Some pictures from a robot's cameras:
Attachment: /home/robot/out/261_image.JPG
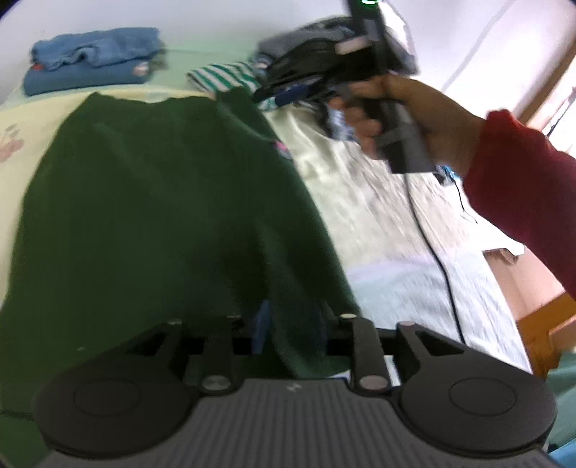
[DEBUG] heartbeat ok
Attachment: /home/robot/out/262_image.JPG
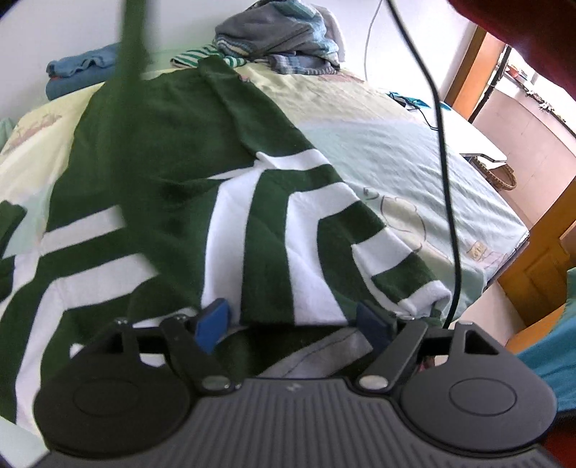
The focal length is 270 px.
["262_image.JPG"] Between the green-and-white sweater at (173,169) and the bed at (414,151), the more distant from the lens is the bed.
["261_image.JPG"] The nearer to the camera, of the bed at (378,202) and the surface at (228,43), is the bed at (378,202).
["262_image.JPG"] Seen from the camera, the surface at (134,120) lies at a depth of 28.3 cm.
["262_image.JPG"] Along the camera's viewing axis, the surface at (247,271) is 18.0 cm out.
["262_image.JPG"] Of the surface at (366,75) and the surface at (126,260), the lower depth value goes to the surface at (126,260).
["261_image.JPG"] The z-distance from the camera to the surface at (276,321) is 17.6 cm.
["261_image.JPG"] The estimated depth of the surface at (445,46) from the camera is 56.2 cm.
